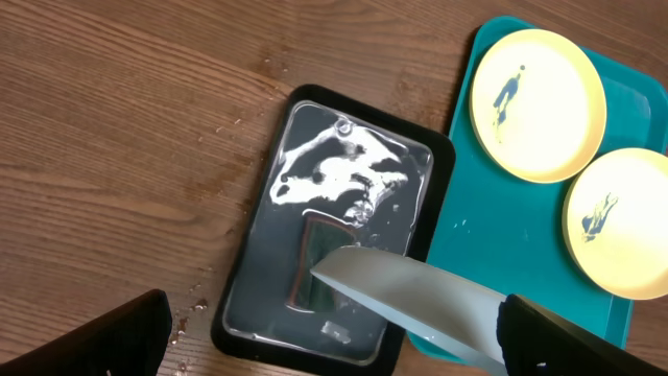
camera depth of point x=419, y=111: 40 cm
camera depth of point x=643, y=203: 44 cm
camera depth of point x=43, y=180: 32 cm
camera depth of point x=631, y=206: 44 cm
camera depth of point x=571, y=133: 42 cm
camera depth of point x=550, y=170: 41 cm
